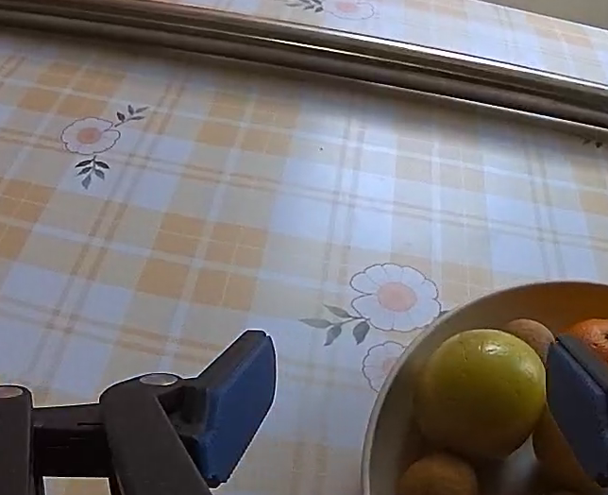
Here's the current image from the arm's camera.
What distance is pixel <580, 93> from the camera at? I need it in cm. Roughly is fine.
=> 40 cm
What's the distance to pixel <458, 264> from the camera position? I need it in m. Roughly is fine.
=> 0.32 m
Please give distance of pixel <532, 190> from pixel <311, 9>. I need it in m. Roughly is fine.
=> 0.22 m
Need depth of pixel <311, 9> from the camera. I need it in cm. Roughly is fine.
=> 49 cm
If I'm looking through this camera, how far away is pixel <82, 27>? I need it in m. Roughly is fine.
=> 0.41 m
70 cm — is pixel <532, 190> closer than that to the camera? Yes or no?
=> yes
